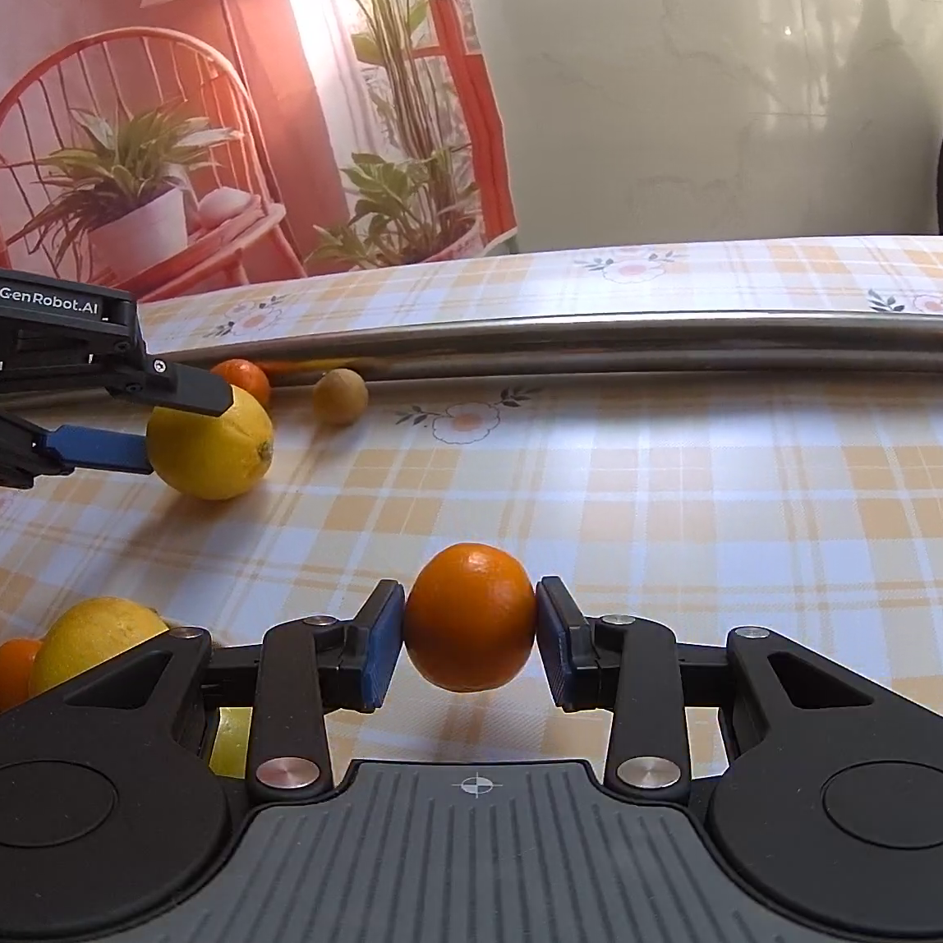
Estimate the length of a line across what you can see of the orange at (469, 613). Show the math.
Physical size ≈ 3.4 cm
Edges: (465, 694), (474, 543)
Apparent size = √((474 - 465)² + (694 - 543)²) = 151 px
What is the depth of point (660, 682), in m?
0.076
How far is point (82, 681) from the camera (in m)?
0.069
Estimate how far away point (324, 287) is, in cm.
45.0
